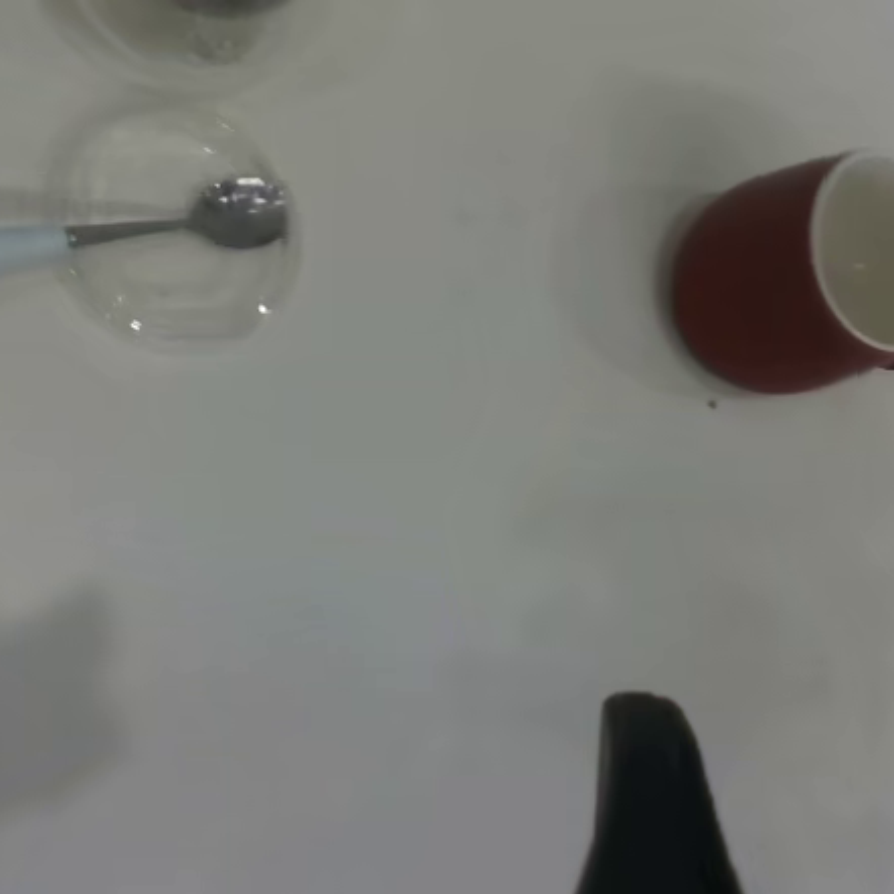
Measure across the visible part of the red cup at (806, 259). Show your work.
True size ≈ 8.9 cm
Edge pixels: (785, 168), (836, 382)
Size in pixels = √((836 − 785)² + (382 − 168)²) = 220 px
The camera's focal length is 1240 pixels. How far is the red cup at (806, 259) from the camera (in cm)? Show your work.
Depth = focal length × true size / size in pixels = 1240 × 8.9 / 220 = 50.2 cm
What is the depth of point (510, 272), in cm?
50.2
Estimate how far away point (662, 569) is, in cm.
52.5
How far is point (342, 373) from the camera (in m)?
0.466
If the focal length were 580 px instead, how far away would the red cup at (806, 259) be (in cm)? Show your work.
Depth = focal length × true size / size in pixels = 580 × 8.9 / 220 = 23.5 cm
